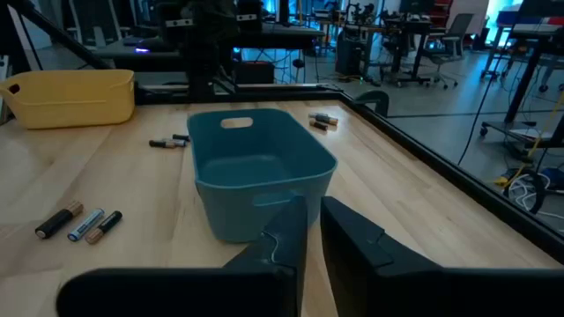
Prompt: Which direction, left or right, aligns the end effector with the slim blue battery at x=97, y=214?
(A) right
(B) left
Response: (B) left

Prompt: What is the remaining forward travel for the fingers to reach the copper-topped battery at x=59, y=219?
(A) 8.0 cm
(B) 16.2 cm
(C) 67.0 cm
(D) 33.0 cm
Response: (B) 16.2 cm

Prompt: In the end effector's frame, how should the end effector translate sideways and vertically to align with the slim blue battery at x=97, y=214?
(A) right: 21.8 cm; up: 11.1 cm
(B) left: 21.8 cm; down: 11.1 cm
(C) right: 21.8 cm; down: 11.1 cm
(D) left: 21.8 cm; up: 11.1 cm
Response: (B) left: 21.8 cm; down: 11.1 cm

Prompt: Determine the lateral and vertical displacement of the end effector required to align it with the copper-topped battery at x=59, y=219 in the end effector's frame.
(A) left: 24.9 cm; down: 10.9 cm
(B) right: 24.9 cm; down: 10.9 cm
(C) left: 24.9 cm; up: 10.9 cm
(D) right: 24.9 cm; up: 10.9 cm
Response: (A) left: 24.9 cm; down: 10.9 cm

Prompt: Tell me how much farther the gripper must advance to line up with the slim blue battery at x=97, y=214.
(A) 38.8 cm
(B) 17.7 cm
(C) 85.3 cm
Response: (B) 17.7 cm

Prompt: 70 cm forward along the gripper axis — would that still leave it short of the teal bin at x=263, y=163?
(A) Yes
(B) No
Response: (B) No

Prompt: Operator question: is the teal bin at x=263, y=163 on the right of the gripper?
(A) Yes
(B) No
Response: (B) No

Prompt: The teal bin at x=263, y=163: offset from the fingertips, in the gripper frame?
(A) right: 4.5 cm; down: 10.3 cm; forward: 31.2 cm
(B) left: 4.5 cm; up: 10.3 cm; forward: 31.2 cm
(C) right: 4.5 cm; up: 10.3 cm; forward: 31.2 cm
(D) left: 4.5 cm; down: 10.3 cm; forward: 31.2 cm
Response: (D) left: 4.5 cm; down: 10.3 cm; forward: 31.2 cm

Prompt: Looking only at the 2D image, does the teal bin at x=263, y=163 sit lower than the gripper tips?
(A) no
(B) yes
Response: (A) no

